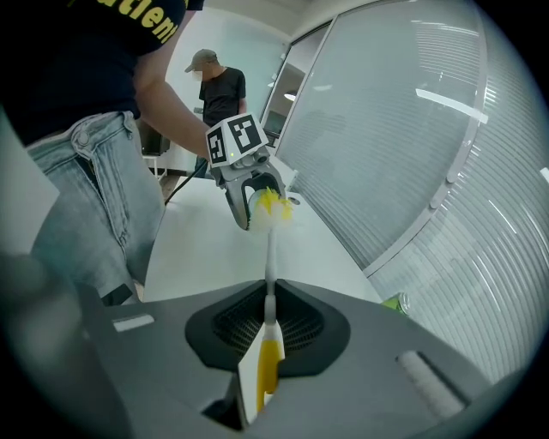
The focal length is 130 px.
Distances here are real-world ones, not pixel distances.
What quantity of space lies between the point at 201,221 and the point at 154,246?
132mm

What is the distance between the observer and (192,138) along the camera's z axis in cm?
21.2

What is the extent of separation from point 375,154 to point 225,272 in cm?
65.4

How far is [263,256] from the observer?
31.3 centimetres

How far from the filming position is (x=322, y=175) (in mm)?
660

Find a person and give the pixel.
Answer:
(217,85)

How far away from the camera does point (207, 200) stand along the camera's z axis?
15.64 inches

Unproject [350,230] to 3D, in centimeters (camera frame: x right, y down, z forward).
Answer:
(34.4, 5.9, 51.2)

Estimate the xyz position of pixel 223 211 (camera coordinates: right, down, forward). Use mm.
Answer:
(-151, -17, 386)

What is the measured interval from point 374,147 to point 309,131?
1.572ft

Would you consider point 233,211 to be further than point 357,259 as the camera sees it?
No

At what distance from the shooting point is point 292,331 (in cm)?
7.0

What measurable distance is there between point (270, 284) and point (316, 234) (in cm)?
40.4

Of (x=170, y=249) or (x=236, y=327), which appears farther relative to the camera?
(x=170, y=249)

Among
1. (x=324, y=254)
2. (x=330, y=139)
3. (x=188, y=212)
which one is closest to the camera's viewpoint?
(x=188, y=212)

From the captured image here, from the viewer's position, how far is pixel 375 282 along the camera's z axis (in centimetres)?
38.6

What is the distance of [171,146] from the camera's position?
1.49m

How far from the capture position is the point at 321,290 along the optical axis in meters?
0.08
